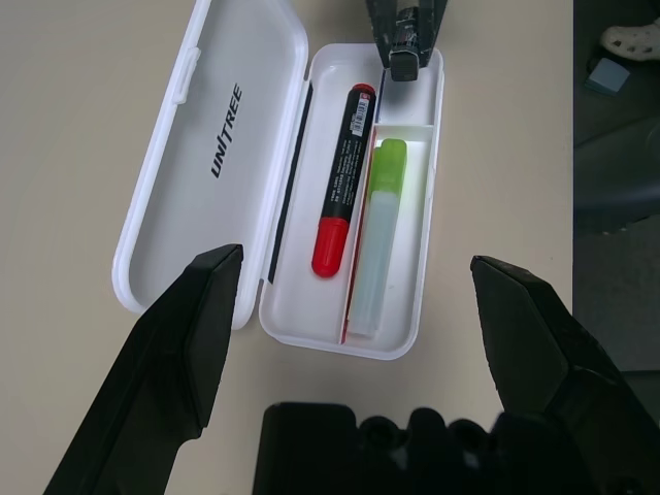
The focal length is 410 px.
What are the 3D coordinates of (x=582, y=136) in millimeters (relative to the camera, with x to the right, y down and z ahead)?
(634, -284, 1014)

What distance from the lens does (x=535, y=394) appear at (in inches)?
3.29

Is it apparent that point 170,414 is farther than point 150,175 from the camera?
No

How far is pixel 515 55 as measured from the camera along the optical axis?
0.258 m

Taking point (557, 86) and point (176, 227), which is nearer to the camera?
point (176, 227)

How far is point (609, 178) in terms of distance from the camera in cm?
38.7

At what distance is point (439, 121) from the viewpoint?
252 millimetres

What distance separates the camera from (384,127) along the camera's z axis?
9.97 inches

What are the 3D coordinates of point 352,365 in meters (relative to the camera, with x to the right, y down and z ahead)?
(0.012, 0.062, 0.219)

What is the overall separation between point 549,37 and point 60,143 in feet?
1.159

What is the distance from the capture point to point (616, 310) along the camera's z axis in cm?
84.3

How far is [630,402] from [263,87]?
229 millimetres

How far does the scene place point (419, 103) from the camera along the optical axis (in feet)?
0.849

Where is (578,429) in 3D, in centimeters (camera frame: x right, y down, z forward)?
(4.5, 3.2, 7.3)

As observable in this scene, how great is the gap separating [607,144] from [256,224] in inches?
14.34

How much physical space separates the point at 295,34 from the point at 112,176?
161 millimetres

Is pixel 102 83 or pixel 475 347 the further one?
pixel 102 83

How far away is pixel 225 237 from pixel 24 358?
0.167 metres

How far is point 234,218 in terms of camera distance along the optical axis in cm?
21.9

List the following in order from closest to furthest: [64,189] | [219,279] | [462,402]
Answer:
[219,279]
[462,402]
[64,189]

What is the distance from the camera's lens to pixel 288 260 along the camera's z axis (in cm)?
24.2

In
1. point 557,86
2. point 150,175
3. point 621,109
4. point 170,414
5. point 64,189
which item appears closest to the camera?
point 170,414

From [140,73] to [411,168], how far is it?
0.228 meters
